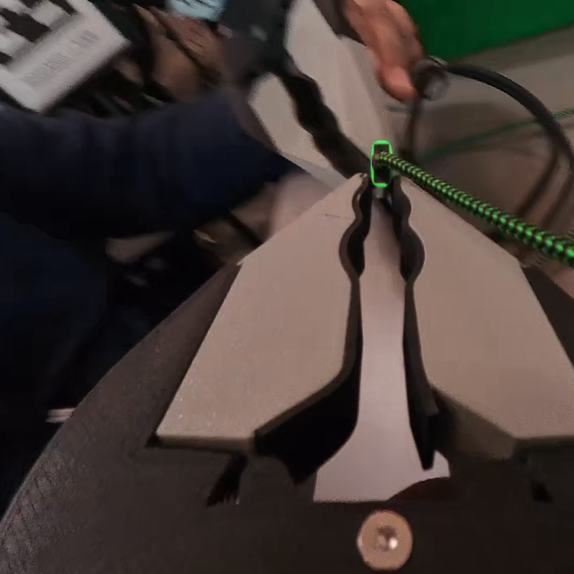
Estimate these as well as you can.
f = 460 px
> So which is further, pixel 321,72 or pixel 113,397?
pixel 321,72
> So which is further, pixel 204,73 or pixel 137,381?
pixel 204,73
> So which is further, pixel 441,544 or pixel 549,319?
pixel 549,319
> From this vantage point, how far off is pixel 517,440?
about 2.4 inches
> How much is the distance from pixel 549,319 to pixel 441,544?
about 1.8 inches
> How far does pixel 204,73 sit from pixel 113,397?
about 82.7 inches
